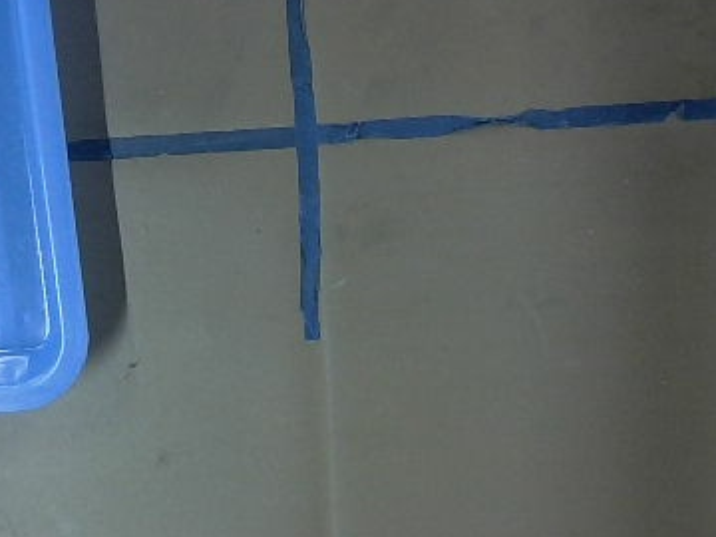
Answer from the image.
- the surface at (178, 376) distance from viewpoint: 0.465 meters
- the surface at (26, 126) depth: 0.431 meters
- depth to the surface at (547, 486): 0.494 meters
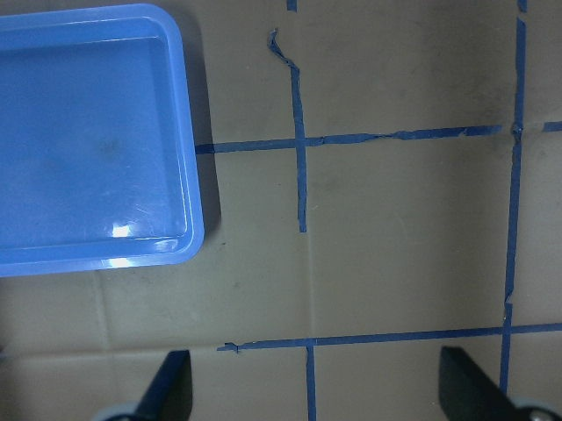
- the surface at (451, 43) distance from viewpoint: 0.428 meters
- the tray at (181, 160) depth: 0.436 meters
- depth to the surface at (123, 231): 0.466 meters
